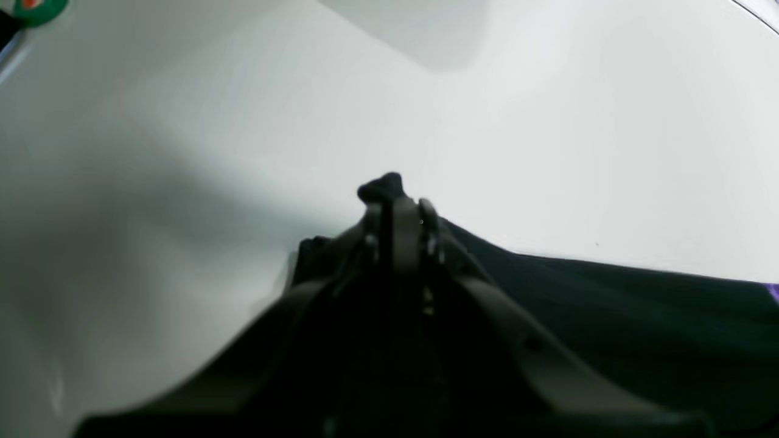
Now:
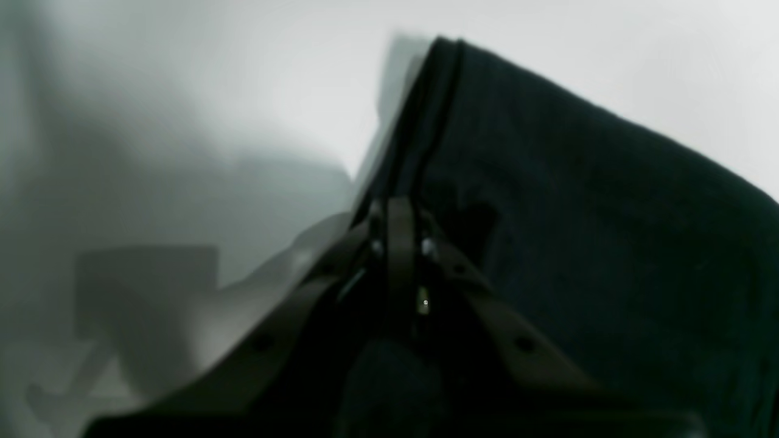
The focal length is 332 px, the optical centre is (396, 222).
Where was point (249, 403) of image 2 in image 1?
on the gripper
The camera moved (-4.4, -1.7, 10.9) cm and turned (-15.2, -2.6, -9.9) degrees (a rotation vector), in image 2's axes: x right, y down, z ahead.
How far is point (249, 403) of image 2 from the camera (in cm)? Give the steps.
Match in image 1: it moves with the camera, so can't triangulate
Depth by eye: about 5.0 cm
